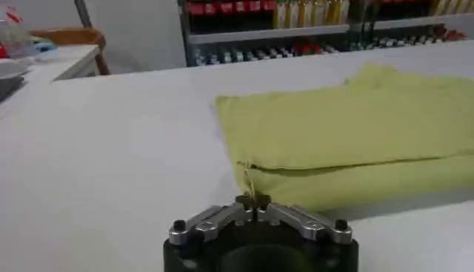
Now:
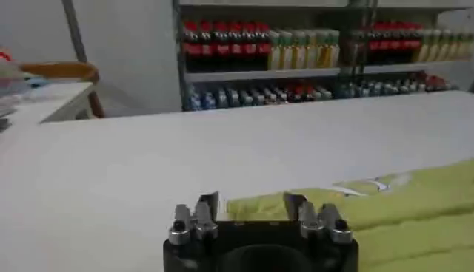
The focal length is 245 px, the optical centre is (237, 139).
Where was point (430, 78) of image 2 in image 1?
[449, 33]
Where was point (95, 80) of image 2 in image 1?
[101, 44]
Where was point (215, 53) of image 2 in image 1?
[218, 12]
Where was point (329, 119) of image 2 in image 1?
[326, 71]
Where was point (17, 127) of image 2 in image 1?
[33, 85]
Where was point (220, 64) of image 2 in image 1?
[224, 24]
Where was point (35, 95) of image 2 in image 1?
[45, 57]
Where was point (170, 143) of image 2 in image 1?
[172, 94]
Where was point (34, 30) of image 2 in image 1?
out of view
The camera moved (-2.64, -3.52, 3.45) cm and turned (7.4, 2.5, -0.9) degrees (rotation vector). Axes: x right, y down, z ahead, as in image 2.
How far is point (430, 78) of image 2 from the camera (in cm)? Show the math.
Same point in image 1: (449, 33)
Lens distortion: small
Corrected for the turn = (449, 33) rotated by (-7.4, -2.5, 0.9) degrees = (424, 75)
Shift in x = 424 - 430 = -6 px, too small to triangulate
Estimated depth: about 172.1 cm
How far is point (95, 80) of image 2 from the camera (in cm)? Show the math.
Same point in image 1: (101, 44)
Lens distortion: small
Corrected for the turn = (101, 44) rotated by (-7.4, -2.5, 0.9) degrees = (94, 75)
Shift in y = 75 - 80 = -5 px, too small to triangulate
Estimated depth: about 126.6 cm
